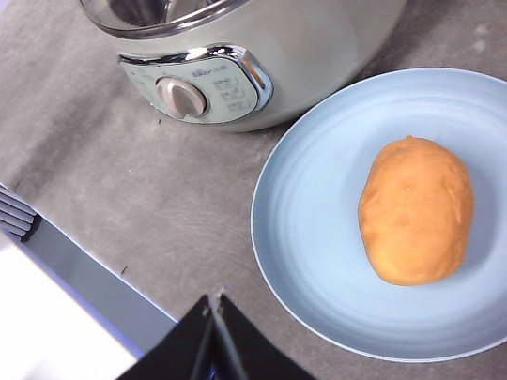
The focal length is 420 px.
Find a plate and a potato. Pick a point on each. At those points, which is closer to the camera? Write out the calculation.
Plate: at (307, 244), depth ≈ 31.1 cm
Potato: at (416, 204), depth ≈ 23.2 cm
Comparison: 23.2 < 31.1
Closer: potato
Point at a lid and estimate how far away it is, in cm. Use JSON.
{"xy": [119, 23], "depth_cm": 30.4}
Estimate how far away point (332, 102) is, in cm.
32.2
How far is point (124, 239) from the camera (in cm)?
40.3
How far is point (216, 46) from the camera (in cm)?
26.8
